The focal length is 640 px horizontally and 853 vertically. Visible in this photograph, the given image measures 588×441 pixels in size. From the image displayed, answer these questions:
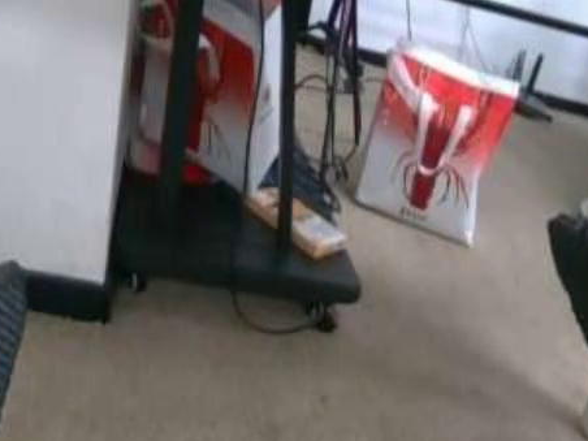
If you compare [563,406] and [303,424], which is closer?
[303,424]

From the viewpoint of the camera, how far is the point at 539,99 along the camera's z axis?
3.24m

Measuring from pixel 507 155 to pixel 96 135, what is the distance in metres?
1.79

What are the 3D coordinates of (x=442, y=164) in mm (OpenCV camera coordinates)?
(338, -95, 1486)

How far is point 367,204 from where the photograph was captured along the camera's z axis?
1.57 metres

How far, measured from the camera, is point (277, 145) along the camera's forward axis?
110.1 centimetres

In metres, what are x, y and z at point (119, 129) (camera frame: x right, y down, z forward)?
(-0.241, -0.094, 0.857)

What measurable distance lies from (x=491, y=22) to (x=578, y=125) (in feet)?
1.82

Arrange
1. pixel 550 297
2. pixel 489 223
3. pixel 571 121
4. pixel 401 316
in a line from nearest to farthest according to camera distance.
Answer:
pixel 401 316, pixel 550 297, pixel 489 223, pixel 571 121

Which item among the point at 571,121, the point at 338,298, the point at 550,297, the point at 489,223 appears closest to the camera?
the point at 338,298

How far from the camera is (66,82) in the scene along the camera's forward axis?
0.82m

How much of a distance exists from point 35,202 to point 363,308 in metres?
0.60

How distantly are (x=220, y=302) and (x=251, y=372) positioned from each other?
6.15 inches

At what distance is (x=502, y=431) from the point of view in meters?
1.01

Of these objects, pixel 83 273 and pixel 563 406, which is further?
pixel 563 406

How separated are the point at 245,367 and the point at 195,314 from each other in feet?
0.41

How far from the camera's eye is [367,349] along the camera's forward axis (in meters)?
1.08

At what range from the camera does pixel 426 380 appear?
1061mm

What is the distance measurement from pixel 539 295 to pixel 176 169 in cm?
86.7

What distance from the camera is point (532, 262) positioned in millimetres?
1589

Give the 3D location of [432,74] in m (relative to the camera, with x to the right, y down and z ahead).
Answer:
(0.315, -0.249, 1.484)

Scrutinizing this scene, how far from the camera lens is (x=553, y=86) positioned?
3271 millimetres

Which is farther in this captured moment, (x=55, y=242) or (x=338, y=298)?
(x=338, y=298)
